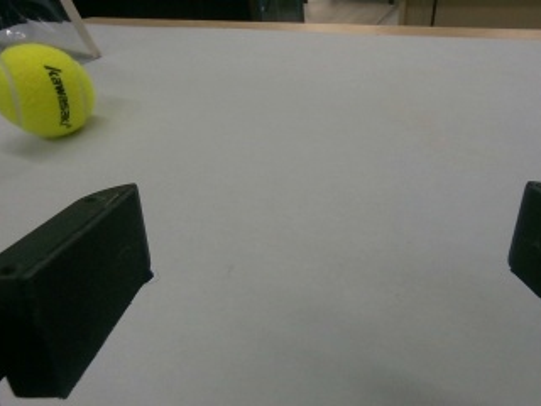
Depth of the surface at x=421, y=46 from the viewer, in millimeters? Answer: About 344 millimeters.
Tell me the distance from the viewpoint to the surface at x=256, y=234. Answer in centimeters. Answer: About 19.0 centimeters.
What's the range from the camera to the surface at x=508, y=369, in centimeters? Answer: About 11.8 centimeters.
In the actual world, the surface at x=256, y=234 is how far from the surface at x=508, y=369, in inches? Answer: About 4.7 inches.
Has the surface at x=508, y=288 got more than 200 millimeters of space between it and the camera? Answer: No.
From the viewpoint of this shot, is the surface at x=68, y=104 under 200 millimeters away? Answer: No.
